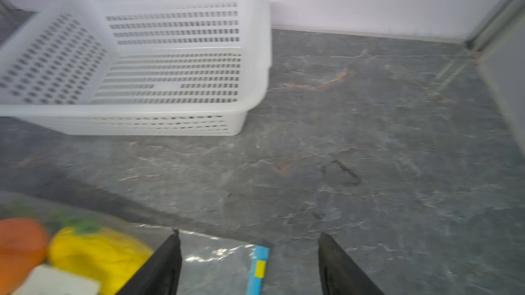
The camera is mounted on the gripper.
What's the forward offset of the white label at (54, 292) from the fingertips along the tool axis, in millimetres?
About 27 millimetres.
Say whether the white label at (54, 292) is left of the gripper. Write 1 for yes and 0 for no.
1
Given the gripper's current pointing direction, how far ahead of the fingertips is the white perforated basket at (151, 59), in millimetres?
About 346 millimetres.
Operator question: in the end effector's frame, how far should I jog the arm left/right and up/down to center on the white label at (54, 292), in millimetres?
Left by 154 millimetres and down by 90 millimetres.
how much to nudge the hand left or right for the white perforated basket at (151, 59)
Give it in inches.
Left by 7 inches.
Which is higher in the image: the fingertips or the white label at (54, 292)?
The fingertips.
